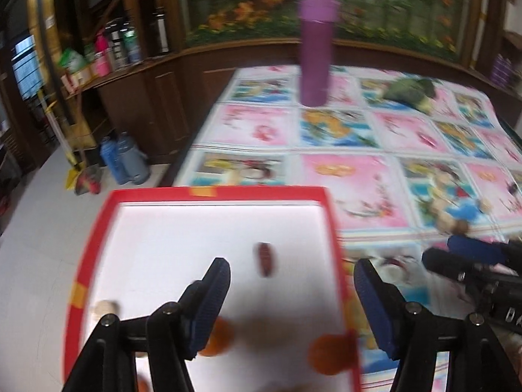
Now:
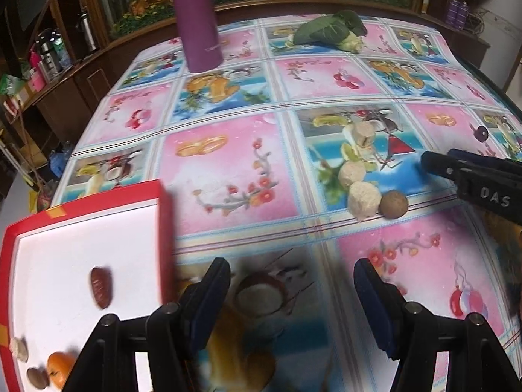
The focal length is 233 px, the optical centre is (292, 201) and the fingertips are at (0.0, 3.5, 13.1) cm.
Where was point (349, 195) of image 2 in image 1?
[439, 218]
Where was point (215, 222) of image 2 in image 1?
[357, 224]
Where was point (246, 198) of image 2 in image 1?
[377, 212]
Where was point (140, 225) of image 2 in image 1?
[301, 217]
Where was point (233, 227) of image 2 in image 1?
[371, 228]
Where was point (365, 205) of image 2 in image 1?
[448, 226]
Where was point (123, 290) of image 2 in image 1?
[288, 263]
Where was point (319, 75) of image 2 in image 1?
[406, 131]
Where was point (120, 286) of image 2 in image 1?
[284, 260]
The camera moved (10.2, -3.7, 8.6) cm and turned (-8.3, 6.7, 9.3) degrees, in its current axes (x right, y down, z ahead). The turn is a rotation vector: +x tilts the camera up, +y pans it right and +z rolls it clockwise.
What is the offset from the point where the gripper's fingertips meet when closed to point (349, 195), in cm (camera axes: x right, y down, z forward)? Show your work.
Same point in image 1: (439, 218)
Lens distortion: too large to triangulate
Depth ≈ 16.7 cm
Right of the camera = (x − centre x) × depth / focal length = (349 − 292) × 16.7 / 233 = 4.1 cm
Down from the camera = (y − centre y) × depth / focal length = (195 − 201) × 16.7 / 233 = -0.4 cm
From the fingertips = (right, down, depth) − fingertips = (4.1, -0.4, 16.7) − (0.0, 3.5, 13.1) = (4.1, -3.9, 3.6) cm
Between the fingers? no
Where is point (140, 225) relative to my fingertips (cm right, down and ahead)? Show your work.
Same point in image 1: (301, 217)
Lens distortion: too large to triangulate
Depth ≈ 16.1 cm
Right of the camera ≈ -12.5 cm
Down from the camera ≈ 2.0 cm
From the fingertips = (right, down, depth) − fingertips = (-12.5, 2.0, 16.1) − (0.0, 3.5, 13.1) = (-12.5, -1.5, 3.0) cm
Between the fingers? no
